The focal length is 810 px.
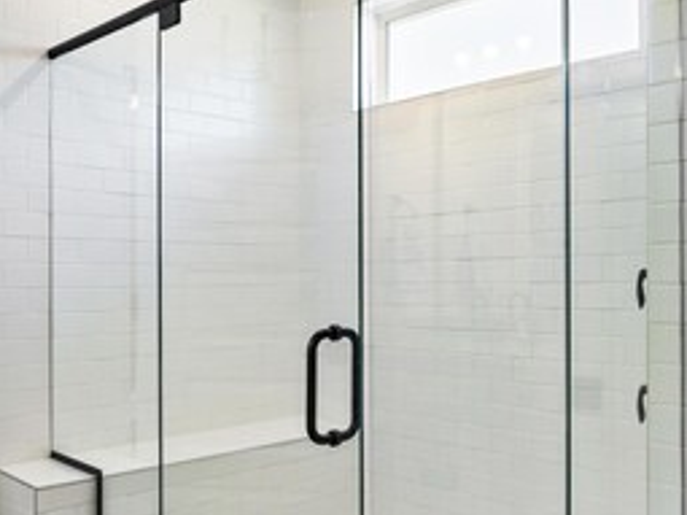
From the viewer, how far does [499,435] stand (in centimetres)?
227

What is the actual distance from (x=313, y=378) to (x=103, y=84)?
1377mm

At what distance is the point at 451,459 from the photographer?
2383 mm

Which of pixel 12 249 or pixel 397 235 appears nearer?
pixel 397 235

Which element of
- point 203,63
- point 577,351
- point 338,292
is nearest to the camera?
point 577,351

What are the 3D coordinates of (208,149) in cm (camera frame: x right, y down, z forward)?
(-38, -31, 242)

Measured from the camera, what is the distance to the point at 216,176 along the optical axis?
2.40 m

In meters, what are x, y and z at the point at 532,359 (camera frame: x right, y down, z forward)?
(0.48, 0.26, 2.00)

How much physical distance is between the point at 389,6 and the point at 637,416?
1156 mm

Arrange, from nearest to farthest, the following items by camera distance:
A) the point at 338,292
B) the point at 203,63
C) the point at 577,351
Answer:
the point at 577,351 → the point at 338,292 → the point at 203,63

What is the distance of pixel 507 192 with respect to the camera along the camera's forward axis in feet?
7.21

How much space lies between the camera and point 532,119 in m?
2.09

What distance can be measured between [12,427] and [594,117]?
2.17 metres

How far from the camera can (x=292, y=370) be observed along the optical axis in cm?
214

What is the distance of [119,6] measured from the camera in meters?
3.12

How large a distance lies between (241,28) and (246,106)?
0.22 meters

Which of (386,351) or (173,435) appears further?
(173,435)

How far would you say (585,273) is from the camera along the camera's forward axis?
5.13 feet

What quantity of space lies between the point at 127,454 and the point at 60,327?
53 centimetres

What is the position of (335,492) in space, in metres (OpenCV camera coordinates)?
(-0.01, 0.59, 2.05)

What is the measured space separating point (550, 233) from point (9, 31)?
2012 millimetres

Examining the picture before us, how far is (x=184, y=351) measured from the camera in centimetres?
249

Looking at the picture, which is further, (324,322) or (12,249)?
(12,249)
